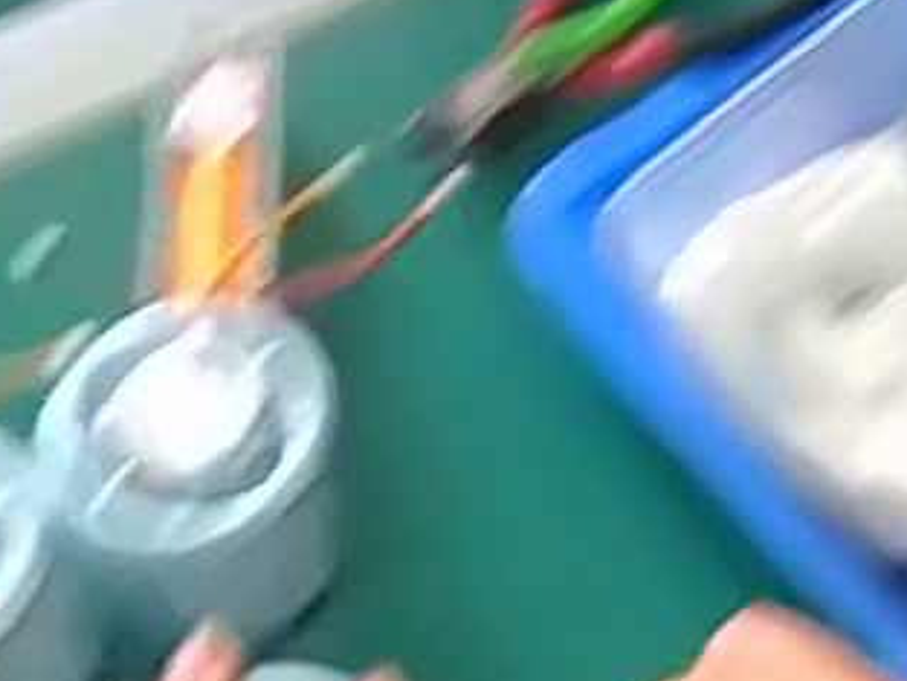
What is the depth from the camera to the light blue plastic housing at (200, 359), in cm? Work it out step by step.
Edges: (230, 49), (250, 648)
Actual size parallel to the image plane: about 13.9 cm
Size in pixels = sqrt((250 - 230)^2 + (648 - 49)^2) = 599 px
Focal length: about 1780 px
Distance = focal length * actual size / size in pixels = 1780 * 13.9 / 599 = 41.3 cm
